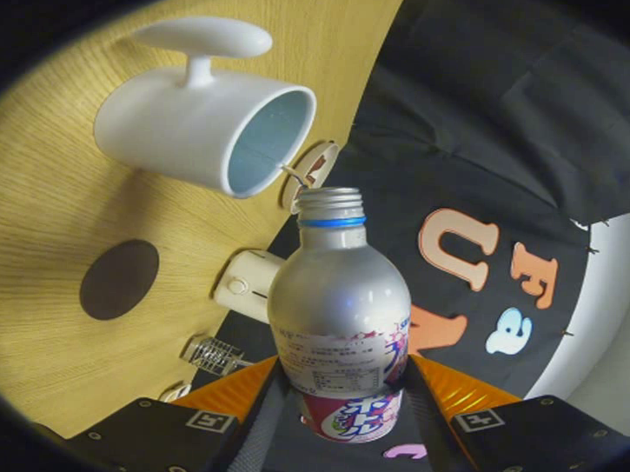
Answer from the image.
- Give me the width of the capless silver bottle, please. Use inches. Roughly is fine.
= 2
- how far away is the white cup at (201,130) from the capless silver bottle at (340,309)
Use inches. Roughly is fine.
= 4
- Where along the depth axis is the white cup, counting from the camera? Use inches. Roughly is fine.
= 3
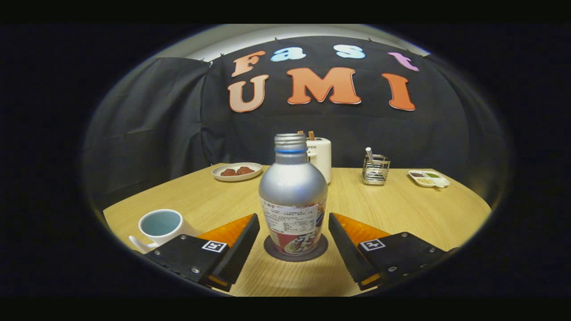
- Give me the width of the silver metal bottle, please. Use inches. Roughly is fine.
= 3
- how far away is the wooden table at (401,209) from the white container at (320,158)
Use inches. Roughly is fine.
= 10
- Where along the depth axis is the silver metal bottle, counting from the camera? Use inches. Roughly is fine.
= 5
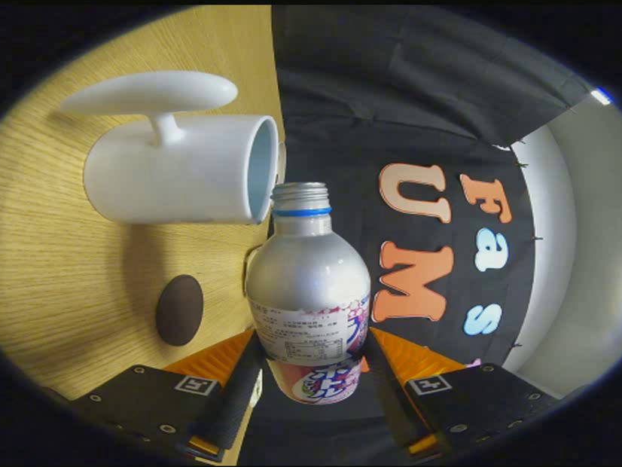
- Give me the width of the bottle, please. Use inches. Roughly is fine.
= 2
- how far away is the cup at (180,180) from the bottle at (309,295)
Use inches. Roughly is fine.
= 3
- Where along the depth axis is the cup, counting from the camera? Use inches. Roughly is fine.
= 3
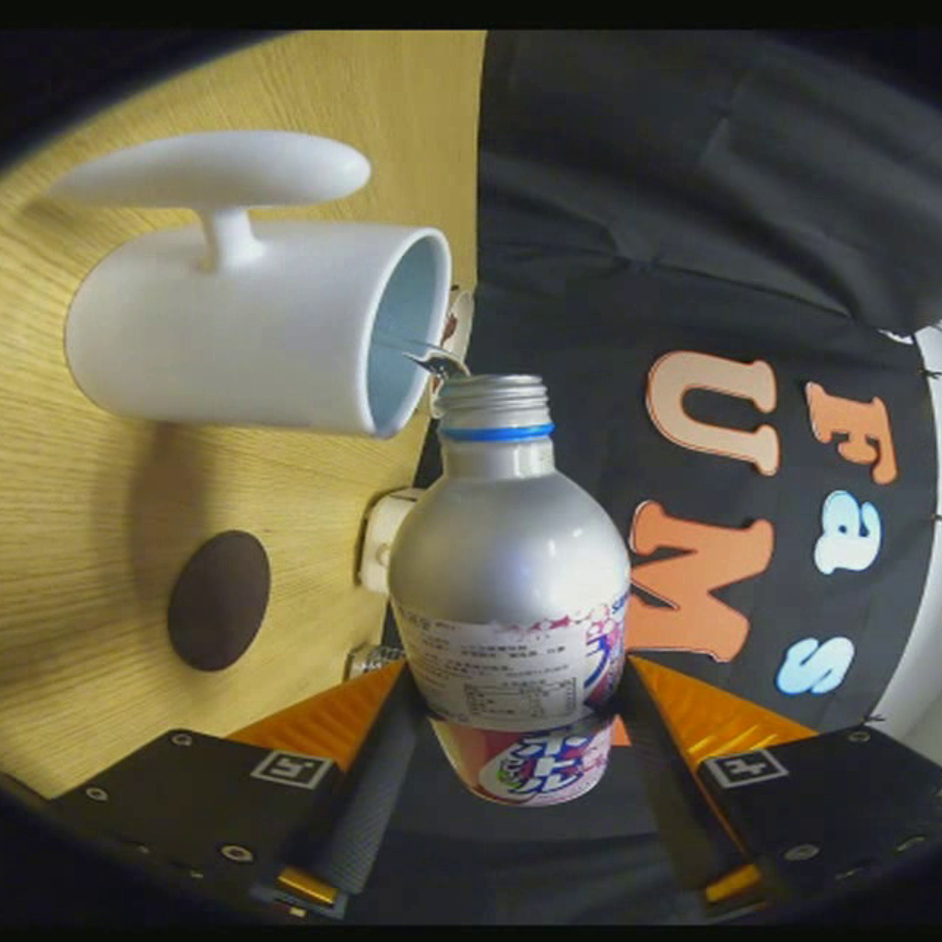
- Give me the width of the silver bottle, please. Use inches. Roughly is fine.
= 2
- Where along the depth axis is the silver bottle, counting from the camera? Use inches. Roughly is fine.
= 4
